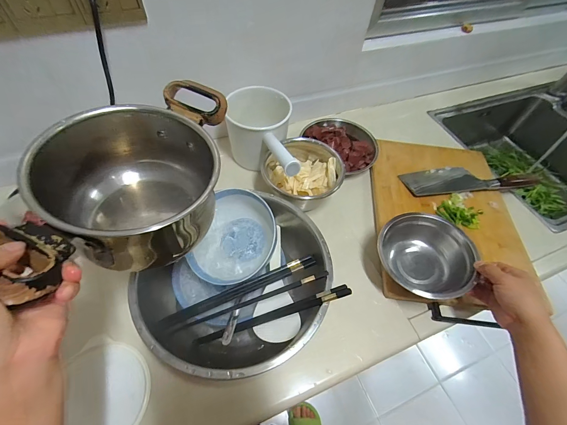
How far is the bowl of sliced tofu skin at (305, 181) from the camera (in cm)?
59.1
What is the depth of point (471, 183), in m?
0.62
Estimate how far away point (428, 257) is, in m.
0.44
